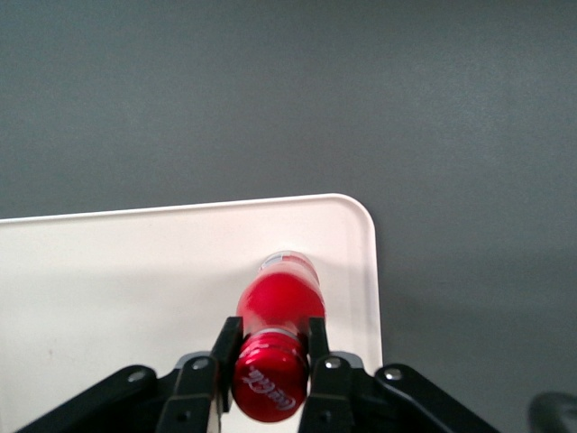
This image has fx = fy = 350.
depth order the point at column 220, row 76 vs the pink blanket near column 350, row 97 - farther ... Not visible
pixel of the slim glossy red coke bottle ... column 277, row 328
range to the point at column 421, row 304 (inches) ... 11.9
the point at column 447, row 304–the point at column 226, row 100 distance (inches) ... 10.3
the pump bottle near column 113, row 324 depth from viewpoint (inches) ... Pump bottle not visible
